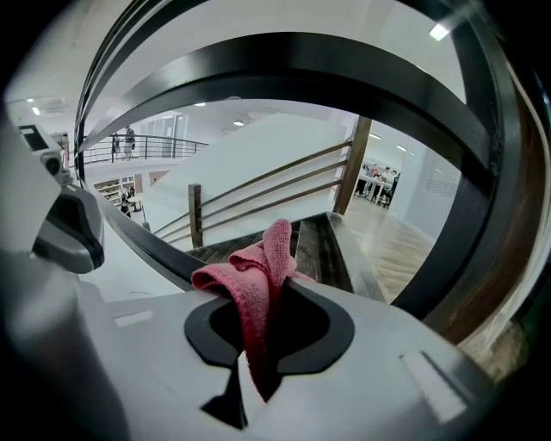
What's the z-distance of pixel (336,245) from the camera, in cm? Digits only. 69.3
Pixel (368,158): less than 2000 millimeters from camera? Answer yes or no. no
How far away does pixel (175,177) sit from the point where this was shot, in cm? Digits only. 170.7
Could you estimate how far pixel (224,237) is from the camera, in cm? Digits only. 171.7
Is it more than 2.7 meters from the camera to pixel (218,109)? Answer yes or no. yes
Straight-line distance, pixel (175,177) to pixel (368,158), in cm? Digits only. 588.5
